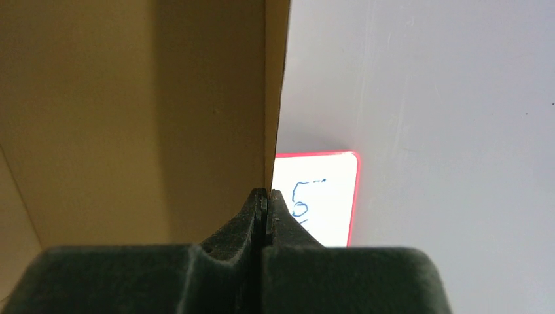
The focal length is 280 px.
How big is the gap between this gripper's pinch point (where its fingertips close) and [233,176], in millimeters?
47

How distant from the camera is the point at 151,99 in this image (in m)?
0.191

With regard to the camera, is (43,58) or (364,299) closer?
(364,299)

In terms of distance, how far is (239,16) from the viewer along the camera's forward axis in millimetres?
170

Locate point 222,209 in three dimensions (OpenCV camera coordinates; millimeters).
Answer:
(-38, 35, 193)

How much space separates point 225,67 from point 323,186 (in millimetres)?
333

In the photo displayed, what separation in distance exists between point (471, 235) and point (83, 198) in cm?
53.9

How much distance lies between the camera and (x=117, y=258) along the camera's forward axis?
3.2cm

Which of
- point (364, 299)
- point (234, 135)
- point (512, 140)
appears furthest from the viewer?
point (512, 140)

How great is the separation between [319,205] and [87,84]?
1.227ft

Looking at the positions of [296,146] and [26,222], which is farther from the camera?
[296,146]

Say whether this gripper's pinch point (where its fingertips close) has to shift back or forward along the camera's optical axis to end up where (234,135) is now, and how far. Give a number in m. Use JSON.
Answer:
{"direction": "forward", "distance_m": 0.036}

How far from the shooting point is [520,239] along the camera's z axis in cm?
44.0

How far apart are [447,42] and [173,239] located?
0.442 metres

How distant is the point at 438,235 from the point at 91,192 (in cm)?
50.9

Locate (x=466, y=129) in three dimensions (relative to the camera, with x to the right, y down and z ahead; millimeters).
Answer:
(284, -45, 427)

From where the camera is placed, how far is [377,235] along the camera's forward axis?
52.8 cm

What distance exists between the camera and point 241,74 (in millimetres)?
178

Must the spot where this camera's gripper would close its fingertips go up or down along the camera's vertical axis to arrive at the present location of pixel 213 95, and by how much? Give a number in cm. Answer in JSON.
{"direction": "up", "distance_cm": 5.9}

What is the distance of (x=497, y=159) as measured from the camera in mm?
423

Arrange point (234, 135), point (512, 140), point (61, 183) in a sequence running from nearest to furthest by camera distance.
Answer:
1. point (234, 135)
2. point (61, 183)
3. point (512, 140)

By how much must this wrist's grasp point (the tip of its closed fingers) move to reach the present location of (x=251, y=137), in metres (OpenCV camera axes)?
(-0.013, -0.032, 0.034)

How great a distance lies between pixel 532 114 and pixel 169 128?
1.563 feet

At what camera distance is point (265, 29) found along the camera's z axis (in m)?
0.169

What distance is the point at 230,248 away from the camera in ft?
0.238

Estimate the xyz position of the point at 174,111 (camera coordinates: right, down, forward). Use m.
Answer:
(-0.070, -0.032, 0.190)
